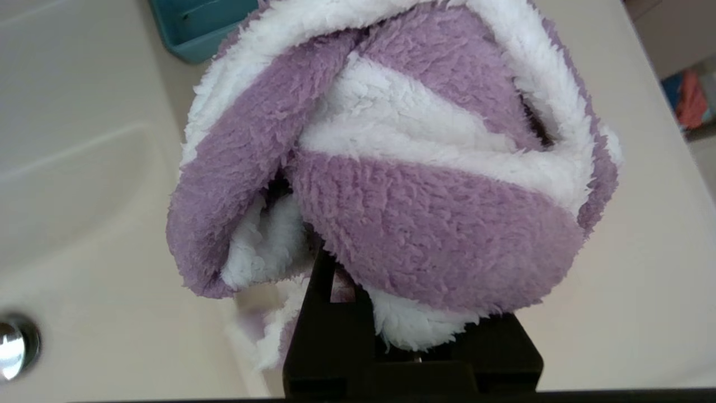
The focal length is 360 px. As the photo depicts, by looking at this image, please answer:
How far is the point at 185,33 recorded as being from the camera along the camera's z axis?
1.070 ft

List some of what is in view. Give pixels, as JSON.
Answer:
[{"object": "bunched towel", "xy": [403, 167]}]

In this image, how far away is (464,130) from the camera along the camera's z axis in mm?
77
